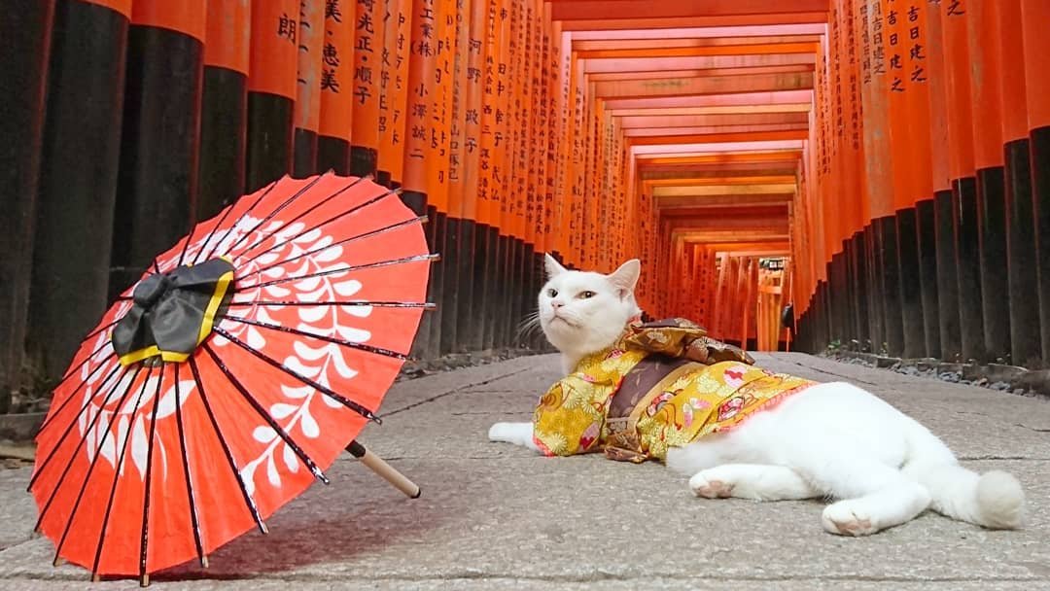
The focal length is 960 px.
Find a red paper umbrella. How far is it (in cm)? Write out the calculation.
Position in the image: (231, 376)
Edge pixels: (57, 559), (402, 202)
Size in pixels = sqrt((402 - 57)^2 + (559 - 202)^2) = 496 px
Physical size: about 39.5 cm
Depth = focal length * physical size / size in pixels = 960 * 39.5 / 496 = 76.5 cm
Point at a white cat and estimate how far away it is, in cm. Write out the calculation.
Position in the image: (787, 435)
Edge pixels: (542, 327), (1018, 524)
Size in pixels = sqrt((1018 - 542)^2 + (524 - 327)^2) = 515 px
Physical size: about 52.4 cm
Depth = focal length * physical size / size in pixels = 960 * 52.4 / 515 = 97.7 cm
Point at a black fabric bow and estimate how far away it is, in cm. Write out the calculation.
Position in the image: (172, 312)
Edge pixels: (120, 356), (230, 263)
Size in pixels = sqrt((230 - 120)^2 + (356 - 263)^2) = 144 px
Physical size: about 11.5 cm
Depth = focal length * physical size / size in pixels = 960 * 11.5 / 144 = 76.7 cm
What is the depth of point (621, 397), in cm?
125.3
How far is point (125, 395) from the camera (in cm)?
77.2
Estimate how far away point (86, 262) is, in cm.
127.2
